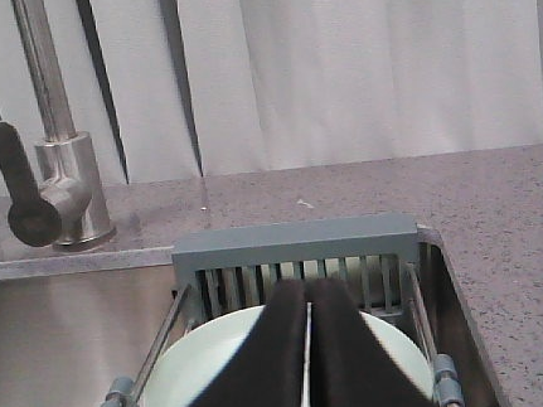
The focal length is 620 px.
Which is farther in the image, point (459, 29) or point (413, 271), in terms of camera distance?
point (459, 29)

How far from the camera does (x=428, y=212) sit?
490mm

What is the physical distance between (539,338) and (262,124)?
1.238 feet

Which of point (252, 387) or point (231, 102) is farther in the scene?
point (231, 102)

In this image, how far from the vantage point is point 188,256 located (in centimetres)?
48.2

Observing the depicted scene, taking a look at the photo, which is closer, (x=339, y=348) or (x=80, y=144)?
(x=339, y=348)

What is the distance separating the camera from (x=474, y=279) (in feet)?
1.26

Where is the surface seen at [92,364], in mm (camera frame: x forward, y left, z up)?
(534, 145, -131)

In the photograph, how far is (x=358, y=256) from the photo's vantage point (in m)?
0.47

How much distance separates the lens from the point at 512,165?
1.828 feet

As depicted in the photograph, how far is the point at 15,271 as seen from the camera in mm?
516

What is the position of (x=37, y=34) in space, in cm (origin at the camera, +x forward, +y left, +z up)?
(48.8, 17.8, 12.9)

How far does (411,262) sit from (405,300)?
0.106 ft

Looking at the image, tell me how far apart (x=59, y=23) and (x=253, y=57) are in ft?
0.62

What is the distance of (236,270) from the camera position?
487 mm

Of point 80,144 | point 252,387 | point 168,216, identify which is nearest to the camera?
point 252,387

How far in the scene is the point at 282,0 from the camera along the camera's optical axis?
59.0 centimetres

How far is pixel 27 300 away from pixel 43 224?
0.288 feet

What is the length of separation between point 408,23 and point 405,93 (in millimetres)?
68

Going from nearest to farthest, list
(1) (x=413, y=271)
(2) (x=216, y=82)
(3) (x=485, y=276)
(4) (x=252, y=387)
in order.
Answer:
(4) (x=252, y=387), (3) (x=485, y=276), (1) (x=413, y=271), (2) (x=216, y=82)

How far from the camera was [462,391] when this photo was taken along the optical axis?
13.02 inches

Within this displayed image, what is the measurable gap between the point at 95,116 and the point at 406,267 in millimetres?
371

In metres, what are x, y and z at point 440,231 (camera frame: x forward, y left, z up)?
(0.456, -0.124, -0.020)
